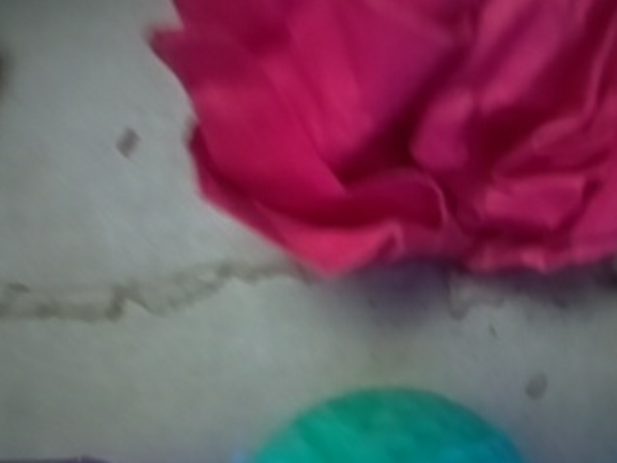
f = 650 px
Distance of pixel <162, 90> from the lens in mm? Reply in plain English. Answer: From the viewpoint of this photo, pixel <162, 90> is 100 millimeters away.
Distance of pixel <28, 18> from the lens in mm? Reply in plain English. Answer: From the viewpoint of this photo, pixel <28, 18> is 104 millimeters away.
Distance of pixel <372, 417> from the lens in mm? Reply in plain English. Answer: From the viewpoint of this photo, pixel <372, 417> is 64 millimeters away.
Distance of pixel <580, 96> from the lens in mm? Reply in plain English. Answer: From the viewpoint of this photo, pixel <580, 96> is 61 millimeters away.
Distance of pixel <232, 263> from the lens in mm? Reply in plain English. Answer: From the viewpoint of this photo, pixel <232, 263> is 95 millimeters away.
